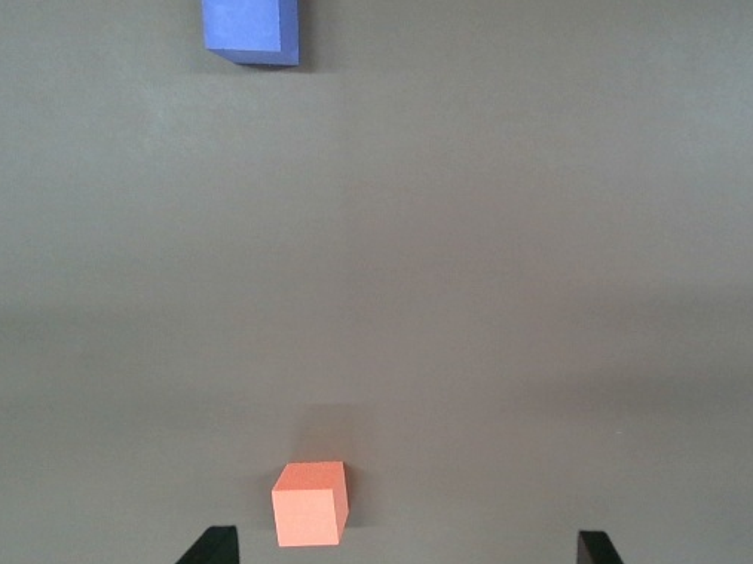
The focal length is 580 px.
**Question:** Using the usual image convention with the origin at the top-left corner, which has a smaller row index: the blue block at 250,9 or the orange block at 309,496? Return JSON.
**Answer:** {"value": "the blue block"}

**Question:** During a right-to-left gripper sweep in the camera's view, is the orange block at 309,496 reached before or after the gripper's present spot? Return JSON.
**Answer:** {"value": "after"}

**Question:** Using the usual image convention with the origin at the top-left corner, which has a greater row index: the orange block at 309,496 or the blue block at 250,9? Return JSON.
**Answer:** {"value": "the orange block"}

